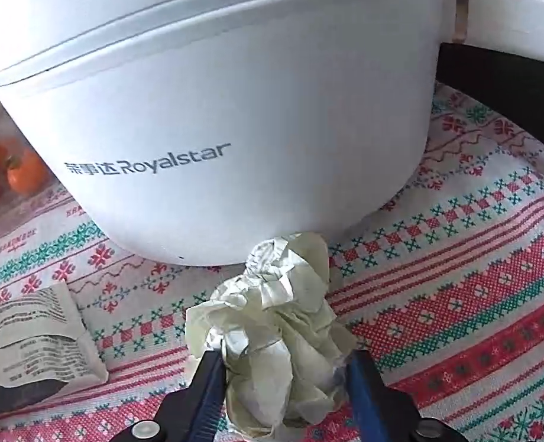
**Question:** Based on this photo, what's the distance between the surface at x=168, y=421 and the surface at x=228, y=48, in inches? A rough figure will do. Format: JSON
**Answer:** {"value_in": 4}

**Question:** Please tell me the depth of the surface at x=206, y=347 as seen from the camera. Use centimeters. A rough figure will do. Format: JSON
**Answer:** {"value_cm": 11}

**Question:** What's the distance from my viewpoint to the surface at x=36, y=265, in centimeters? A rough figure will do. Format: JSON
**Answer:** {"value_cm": 20}

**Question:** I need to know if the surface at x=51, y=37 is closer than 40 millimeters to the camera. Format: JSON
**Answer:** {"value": false}

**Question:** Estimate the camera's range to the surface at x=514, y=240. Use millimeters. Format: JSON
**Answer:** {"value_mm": 144}

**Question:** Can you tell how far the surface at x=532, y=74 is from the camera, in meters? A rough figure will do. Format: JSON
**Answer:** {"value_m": 0.28}

